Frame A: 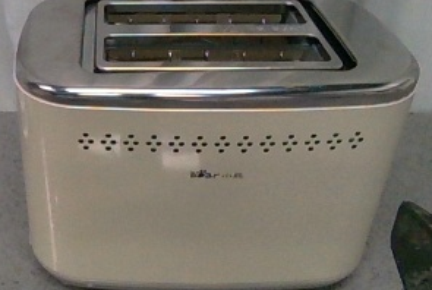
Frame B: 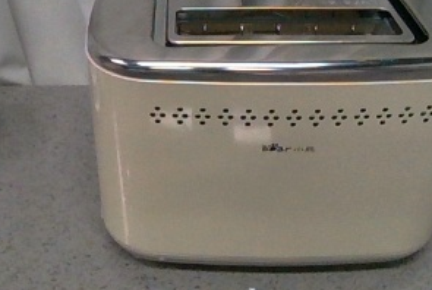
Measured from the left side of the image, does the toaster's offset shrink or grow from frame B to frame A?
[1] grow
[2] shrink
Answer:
[2]
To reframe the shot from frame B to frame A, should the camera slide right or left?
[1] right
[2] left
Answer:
[1]
